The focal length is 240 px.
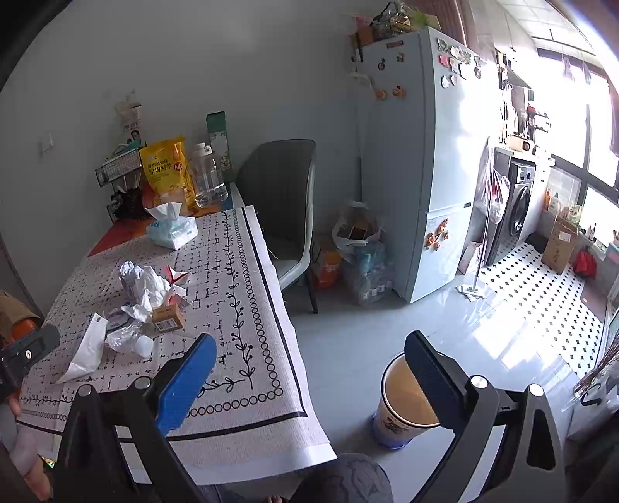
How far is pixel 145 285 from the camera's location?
36.1cm

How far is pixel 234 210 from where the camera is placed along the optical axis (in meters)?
0.71

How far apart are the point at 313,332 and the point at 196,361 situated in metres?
1.16

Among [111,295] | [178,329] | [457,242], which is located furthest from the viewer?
[457,242]

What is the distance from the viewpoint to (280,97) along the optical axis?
0.97 meters

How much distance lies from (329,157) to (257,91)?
1.784 feet

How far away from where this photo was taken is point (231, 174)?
105.9 cm

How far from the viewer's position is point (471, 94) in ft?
2.31

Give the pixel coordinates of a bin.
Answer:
(402, 410)

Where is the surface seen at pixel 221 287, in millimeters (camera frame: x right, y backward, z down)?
(-158, -408, 40)

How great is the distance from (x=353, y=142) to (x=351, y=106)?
219 mm

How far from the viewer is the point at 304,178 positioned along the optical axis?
86.7 centimetres

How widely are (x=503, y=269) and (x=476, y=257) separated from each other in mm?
420

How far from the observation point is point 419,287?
124.2 cm

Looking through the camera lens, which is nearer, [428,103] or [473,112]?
[428,103]

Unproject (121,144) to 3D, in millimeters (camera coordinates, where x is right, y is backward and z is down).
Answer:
(-886, -745, -572)

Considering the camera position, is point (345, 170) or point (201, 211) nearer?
point (201, 211)

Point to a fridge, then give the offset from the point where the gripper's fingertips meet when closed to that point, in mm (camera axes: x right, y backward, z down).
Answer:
(422, 163), offset (490, -754, -483)

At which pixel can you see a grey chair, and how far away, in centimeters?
(282,201), 103.9 centimeters

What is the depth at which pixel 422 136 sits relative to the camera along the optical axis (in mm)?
817
